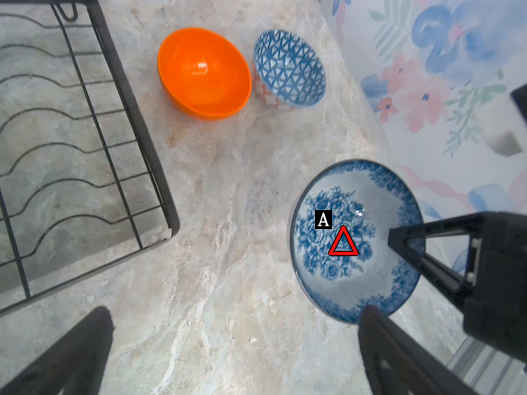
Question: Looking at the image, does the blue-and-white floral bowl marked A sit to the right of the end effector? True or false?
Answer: true

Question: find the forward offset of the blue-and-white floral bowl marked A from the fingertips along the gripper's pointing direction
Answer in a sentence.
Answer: Ignoring sideways offset, the blue-and-white floral bowl marked A is ahead of the fingertips along the gripper's pointing direction by 5.1 inches.

